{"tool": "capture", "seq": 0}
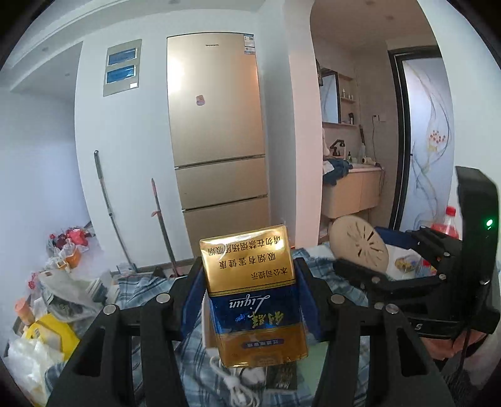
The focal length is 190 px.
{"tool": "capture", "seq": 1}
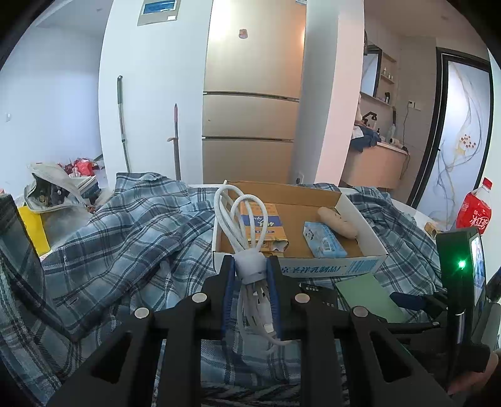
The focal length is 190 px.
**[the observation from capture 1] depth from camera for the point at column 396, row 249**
28cm

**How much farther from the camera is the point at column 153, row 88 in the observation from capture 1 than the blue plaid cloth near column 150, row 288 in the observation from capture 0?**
70cm

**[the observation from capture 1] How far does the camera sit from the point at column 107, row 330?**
11cm

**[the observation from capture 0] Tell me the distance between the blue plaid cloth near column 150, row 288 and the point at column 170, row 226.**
125cm

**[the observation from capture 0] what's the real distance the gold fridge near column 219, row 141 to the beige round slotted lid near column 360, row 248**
96cm

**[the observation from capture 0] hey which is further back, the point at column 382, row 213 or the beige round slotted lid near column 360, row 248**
The point at column 382, row 213

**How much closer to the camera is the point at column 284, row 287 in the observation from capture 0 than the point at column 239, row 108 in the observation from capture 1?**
80cm

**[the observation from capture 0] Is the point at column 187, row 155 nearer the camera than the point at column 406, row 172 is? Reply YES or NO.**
YES

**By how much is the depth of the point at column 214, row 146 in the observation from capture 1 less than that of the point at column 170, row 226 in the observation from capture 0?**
58cm

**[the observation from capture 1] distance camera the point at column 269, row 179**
116cm

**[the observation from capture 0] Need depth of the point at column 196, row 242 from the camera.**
114cm

